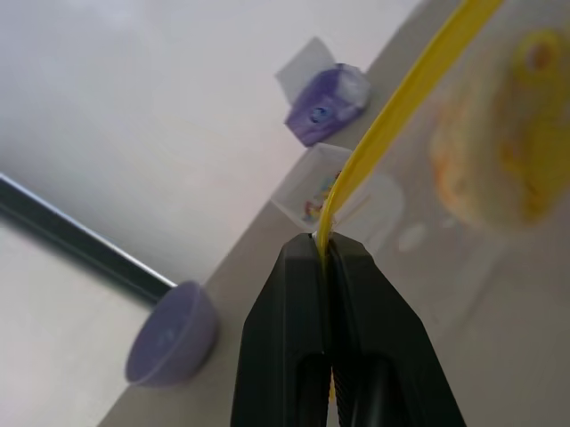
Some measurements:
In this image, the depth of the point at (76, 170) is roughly 747mm.
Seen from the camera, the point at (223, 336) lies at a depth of 440mm.
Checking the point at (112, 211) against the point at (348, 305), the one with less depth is the point at (348, 305).
